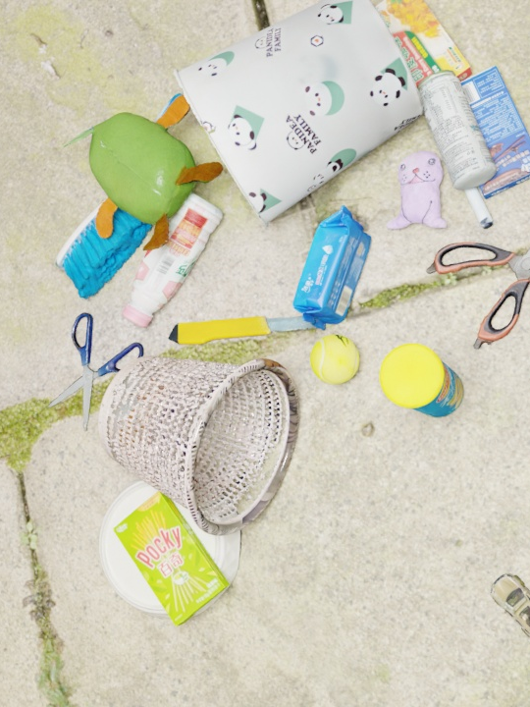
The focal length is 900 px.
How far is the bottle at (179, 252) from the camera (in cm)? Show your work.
Opposite edges: (206, 200), (130, 321)
Real span across the view ≈ 20.0 cm
Apparent span = sqrt((206 - 130)^2 + (321 - 200)^2) = 143 px
Depth = focal length * real span / apparent span = 900 * 20.0 / 143 = 125.9 cm
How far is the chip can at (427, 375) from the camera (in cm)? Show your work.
Opposite edges: (379, 380), (461, 380)
Real span across the view ≈ 9.8 cm
Apparent span = 461 - 379 = 82 px
Depth = focal length * real span / apparent span = 900 * 9.8 / 82 = 107.6 cm
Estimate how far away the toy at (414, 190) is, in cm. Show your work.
Opposite edges: (417, 151), (417, 223)
Real span across the view ≈ 9.6 cm
Apparent span = 223 - 151 = 72 px
Depth = focal length * real span / apparent span = 900 * 9.6 / 72 = 120.0 cm
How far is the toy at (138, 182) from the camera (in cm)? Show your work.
Opposite edges: (97, 232), (221, 164)
Real span across the view ≈ 19.0 cm
Apparent span = sqrt((221 - 97)^2 + (232 - 164)^2) = 141 px
Depth = focal length * real span / apparent span = 900 * 19.0 / 141 = 121.3 cm
